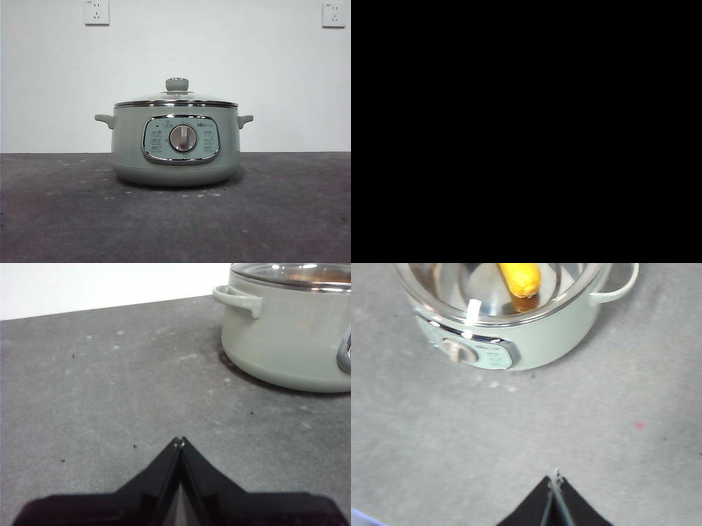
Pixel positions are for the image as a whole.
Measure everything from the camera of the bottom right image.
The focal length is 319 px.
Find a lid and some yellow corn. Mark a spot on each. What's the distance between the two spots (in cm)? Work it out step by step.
Lid: pixel (438, 288), depth ≈ 39.8 cm
Yellow corn: pixel (517, 271), depth ≈ 36.2 cm
Difference in the image plane ≈ 10.2 cm
Depth difference = 39.8 − 36.2 = 3.6 cm
Distance = √(difference in the image plane² + depth difference²) = √(10.2² + 3.6²) = 10.8 cm
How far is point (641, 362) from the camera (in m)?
0.442
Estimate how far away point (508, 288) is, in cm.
41.1
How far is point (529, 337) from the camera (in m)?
0.332
